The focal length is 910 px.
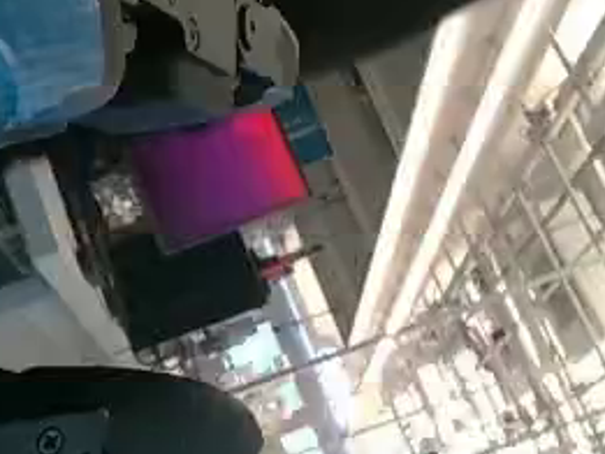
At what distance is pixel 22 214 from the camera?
1603mm

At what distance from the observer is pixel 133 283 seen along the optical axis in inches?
86.85

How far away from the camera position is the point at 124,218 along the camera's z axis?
7.533 ft

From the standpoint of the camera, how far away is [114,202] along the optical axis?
2301mm

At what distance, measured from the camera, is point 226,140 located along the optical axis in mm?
2188

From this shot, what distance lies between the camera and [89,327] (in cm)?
194.8
